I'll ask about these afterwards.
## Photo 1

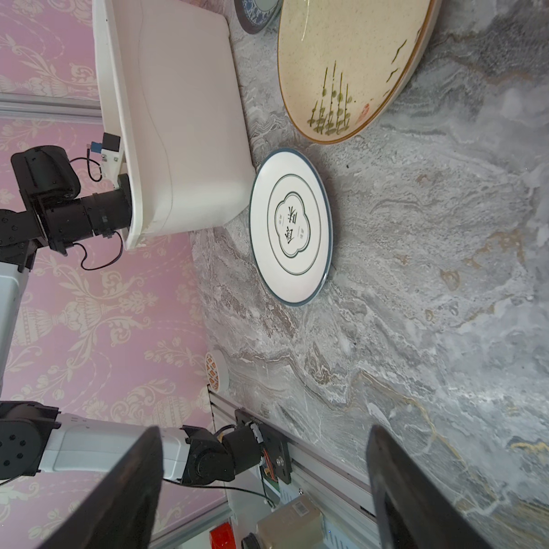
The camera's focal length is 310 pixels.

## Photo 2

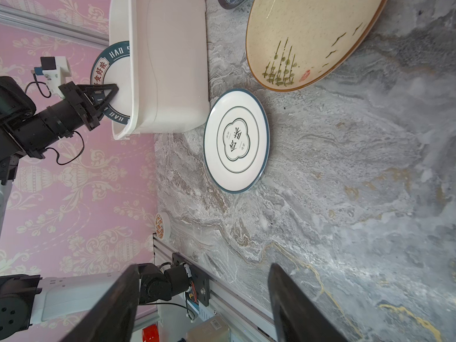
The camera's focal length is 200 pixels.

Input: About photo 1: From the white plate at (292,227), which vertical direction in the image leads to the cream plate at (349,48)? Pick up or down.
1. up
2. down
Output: 1
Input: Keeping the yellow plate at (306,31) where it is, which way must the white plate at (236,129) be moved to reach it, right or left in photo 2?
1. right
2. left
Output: 1
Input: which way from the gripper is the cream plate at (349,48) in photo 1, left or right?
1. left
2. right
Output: 2
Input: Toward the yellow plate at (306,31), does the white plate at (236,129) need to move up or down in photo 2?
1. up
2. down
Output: 1
